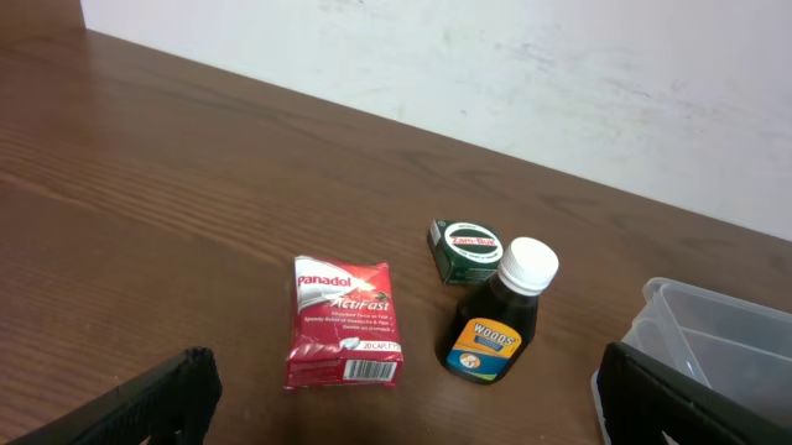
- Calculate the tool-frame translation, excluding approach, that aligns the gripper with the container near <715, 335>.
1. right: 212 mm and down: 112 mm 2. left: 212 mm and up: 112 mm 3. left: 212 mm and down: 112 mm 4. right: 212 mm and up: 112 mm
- 1.
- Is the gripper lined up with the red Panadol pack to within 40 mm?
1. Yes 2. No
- 2.
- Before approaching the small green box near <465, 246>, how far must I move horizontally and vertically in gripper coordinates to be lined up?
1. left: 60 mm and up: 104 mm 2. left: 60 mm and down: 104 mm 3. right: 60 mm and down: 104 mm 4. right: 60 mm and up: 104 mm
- 3.
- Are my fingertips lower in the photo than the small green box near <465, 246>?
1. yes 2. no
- 1.
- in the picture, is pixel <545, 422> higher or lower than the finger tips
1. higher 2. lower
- 2.
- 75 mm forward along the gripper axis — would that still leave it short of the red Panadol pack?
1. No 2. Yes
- 2.
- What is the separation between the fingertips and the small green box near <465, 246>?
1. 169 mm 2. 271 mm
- 2.
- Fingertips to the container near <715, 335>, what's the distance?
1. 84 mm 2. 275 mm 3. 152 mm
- 2.
